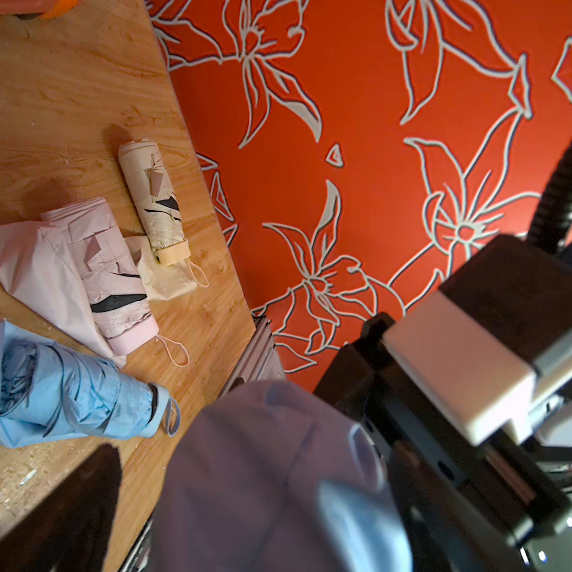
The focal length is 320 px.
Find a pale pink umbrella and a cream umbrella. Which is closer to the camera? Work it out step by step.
Pale pink umbrella: pixel (112, 287), depth ≈ 33.4 cm
Cream umbrella: pixel (154, 199), depth ≈ 43.0 cm
Depths: 33.4 < 43.0
Answer: pale pink umbrella
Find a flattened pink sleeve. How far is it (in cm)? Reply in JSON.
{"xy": [28, 261], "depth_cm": 26.6}
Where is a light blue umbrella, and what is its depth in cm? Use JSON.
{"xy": [57, 392], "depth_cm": 25.0}
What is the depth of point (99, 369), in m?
0.284
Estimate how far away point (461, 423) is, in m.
0.081
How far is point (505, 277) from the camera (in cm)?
8.7
